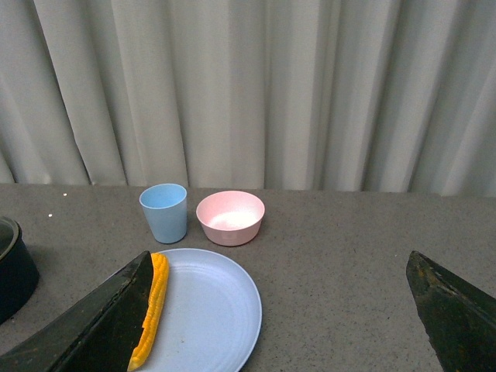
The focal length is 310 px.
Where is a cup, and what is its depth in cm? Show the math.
Location: (173, 221)
Endpoints: (163, 184), (163, 242)
Span in the image = 242 - 184 = 58 px
Real span: about 10.2 cm
Depth = focal length * real span / span in the image = 310 * 10.2 / 58 = 54.5 cm
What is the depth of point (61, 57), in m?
0.540
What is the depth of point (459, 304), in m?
0.075
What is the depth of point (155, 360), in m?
0.350
